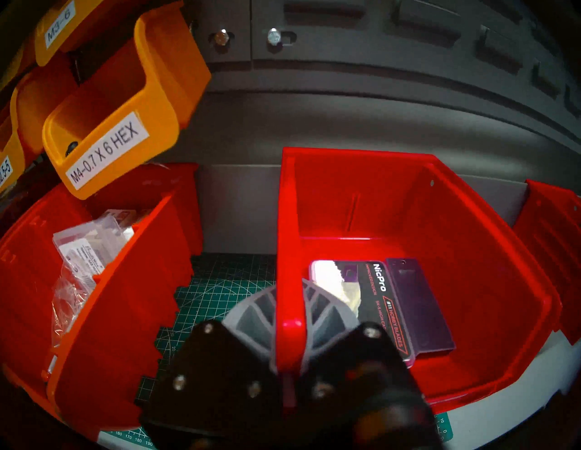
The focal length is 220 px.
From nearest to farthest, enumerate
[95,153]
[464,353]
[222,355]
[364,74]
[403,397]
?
[403,397] → [222,355] → [95,153] → [464,353] → [364,74]

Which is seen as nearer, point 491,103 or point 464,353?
point 464,353

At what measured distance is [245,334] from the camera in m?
0.077

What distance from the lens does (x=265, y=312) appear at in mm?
95

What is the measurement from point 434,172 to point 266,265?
213 millimetres

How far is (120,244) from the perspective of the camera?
116mm

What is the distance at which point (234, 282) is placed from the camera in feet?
0.864

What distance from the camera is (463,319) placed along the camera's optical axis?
119 mm

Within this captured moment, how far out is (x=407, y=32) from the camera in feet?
0.389

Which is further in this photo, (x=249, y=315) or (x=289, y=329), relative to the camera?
(x=249, y=315)

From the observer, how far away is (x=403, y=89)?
147 mm

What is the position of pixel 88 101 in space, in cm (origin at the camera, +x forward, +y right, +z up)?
(11.6, -13.5, 8.4)

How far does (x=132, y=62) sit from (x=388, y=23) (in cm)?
16.7

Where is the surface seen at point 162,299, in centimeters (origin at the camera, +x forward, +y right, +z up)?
(12.0, -7.3, -4.3)

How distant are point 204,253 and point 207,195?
165mm

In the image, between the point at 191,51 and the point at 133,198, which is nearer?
the point at 191,51

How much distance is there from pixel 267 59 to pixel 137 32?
94 millimetres

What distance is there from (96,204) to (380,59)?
234 mm

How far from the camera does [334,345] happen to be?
0.069 m

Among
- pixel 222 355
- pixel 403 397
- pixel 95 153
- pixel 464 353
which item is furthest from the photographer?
pixel 464 353

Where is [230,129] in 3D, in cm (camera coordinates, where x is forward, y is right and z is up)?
(22.5, -6.2, 10.2)

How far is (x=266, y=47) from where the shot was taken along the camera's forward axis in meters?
0.131

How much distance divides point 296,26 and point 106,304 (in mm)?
179
